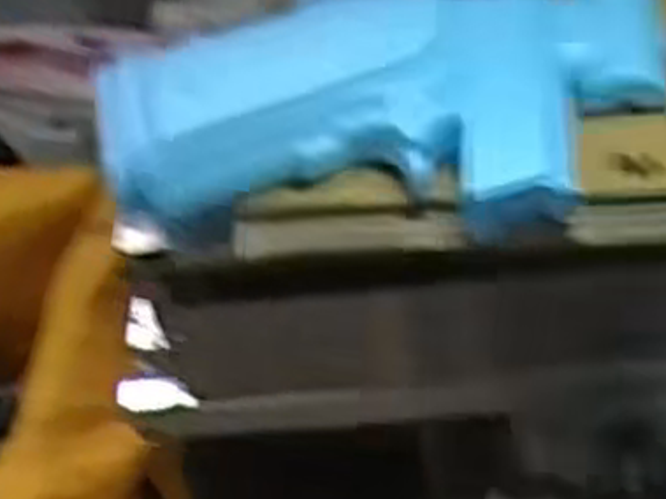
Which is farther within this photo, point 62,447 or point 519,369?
point 62,447

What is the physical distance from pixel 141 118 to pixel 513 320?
0.411 ft

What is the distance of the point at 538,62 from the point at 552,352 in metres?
0.10

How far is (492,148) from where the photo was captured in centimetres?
27.7

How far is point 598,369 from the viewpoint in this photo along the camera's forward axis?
0.36 m

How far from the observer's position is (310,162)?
0.29 m

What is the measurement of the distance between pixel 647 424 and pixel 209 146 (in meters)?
0.15

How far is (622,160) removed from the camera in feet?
0.95

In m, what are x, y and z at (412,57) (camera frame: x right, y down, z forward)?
(0.018, -0.043, 0.293)

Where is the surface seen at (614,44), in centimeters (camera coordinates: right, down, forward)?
(6.5, -4.8, 30.1)

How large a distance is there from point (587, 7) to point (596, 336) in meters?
0.10

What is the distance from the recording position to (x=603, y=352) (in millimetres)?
362

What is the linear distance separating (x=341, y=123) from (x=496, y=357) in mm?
104

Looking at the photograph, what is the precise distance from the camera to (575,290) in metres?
0.36

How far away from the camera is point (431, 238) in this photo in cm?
29.0

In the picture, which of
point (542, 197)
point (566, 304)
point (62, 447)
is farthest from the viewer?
point (62, 447)

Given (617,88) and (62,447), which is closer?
(617,88)

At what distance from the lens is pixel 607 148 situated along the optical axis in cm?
29.5

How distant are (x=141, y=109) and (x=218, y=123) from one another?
17 millimetres

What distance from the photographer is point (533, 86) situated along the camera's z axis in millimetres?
291

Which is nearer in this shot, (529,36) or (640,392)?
(529,36)

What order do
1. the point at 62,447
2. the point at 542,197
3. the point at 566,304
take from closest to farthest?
1. the point at 542,197
2. the point at 566,304
3. the point at 62,447

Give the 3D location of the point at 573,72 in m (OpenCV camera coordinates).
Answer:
(0.055, -0.040, 0.295)
